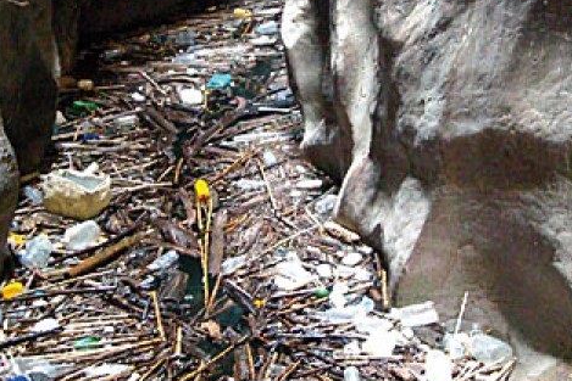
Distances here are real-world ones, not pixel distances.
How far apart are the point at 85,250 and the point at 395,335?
1.57 meters

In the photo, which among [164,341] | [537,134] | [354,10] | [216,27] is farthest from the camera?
[216,27]

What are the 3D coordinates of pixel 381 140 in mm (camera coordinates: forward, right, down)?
(3771, 417, -220)

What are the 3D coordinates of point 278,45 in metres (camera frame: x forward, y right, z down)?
(6.89, -0.06, -1.17)

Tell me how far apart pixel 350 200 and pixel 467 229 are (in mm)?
896

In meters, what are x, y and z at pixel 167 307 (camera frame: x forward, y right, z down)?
(3.64, -0.50, 0.49)

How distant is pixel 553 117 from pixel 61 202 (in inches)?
102

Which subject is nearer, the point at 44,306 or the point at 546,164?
the point at 546,164

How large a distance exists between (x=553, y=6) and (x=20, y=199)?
117 inches

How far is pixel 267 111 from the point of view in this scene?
5.58 meters

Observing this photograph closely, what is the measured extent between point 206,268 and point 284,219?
20.6 inches

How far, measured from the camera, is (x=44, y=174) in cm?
481

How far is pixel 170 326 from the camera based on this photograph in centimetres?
350

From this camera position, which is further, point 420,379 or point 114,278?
point 114,278

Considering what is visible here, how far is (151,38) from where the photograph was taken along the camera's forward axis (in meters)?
7.32

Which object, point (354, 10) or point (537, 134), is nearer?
point (537, 134)

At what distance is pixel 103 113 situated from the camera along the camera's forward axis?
5.67 meters

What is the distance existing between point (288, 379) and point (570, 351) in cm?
99

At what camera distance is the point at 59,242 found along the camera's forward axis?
4.13m

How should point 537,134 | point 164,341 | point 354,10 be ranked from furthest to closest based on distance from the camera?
1. point 354,10
2. point 164,341
3. point 537,134

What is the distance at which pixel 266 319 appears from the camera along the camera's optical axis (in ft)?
11.5

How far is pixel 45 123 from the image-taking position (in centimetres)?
495

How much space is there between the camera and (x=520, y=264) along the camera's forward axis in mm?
2972
